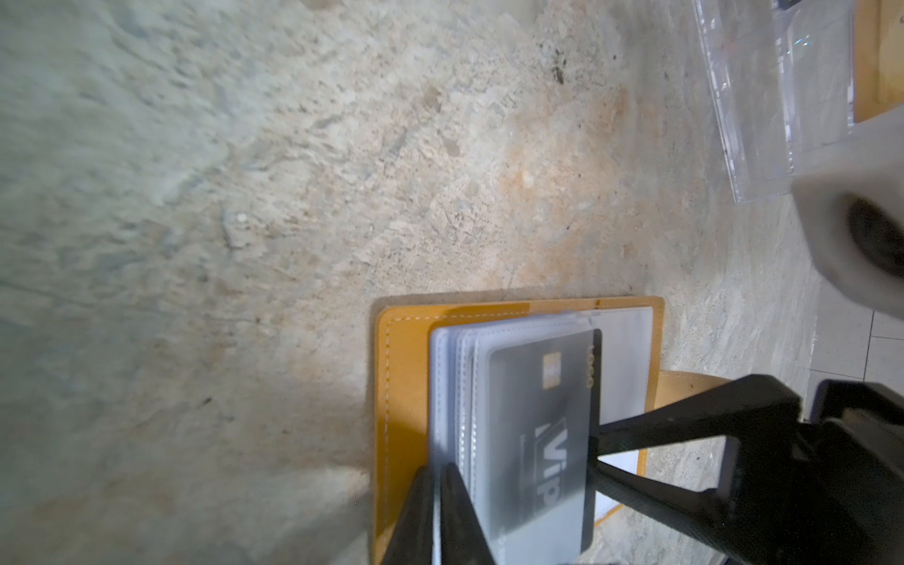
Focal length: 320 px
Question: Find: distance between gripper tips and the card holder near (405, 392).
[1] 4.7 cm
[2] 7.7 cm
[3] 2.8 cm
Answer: 3

